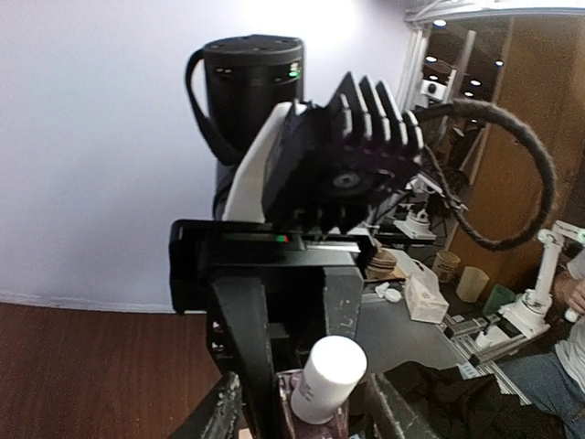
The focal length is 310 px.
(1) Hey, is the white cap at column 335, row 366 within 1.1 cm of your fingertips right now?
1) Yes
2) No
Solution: 2
